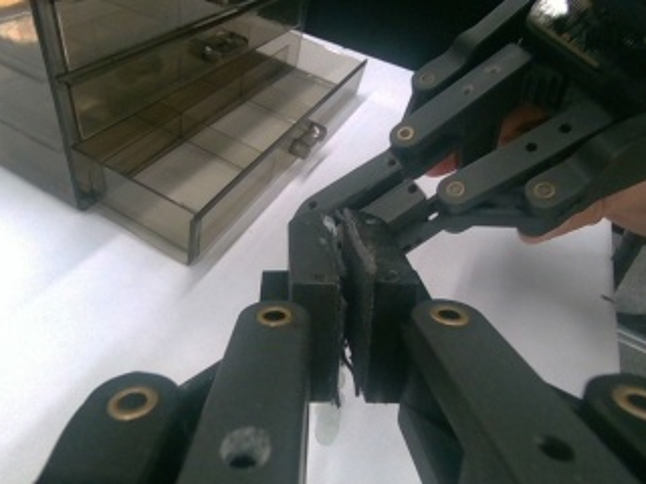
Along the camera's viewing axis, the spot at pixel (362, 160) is 29.9 centimeters out.
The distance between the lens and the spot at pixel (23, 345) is 15.7 centimeters.
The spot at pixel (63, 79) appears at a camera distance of 16.6 centimeters.
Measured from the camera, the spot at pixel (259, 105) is 32.0 centimeters away.
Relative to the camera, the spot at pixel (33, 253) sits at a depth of 18.8 centimeters.
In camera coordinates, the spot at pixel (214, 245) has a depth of 21.5 centimeters.
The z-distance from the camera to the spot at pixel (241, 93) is 30.8 centimeters.
